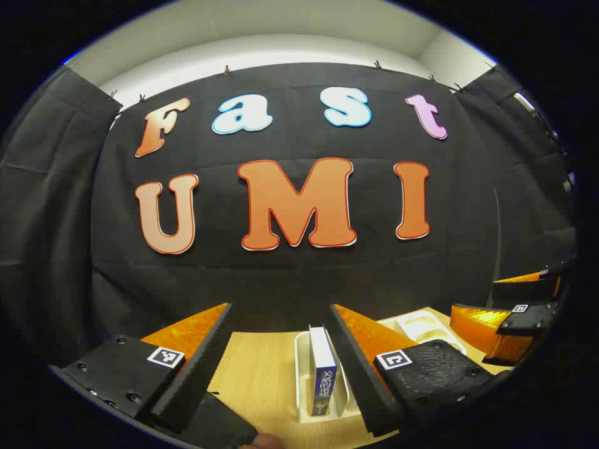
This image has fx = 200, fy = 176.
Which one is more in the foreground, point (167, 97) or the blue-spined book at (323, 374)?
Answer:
The blue-spined book at (323, 374)
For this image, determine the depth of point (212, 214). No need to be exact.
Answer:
60 cm
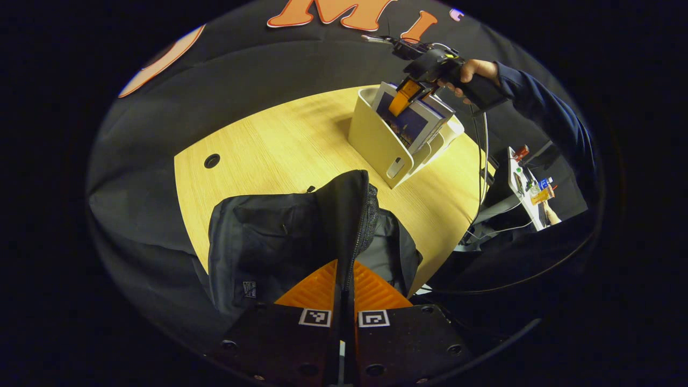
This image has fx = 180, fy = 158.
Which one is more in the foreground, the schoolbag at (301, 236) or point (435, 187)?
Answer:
The schoolbag at (301, 236)
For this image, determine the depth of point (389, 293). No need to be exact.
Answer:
9 cm
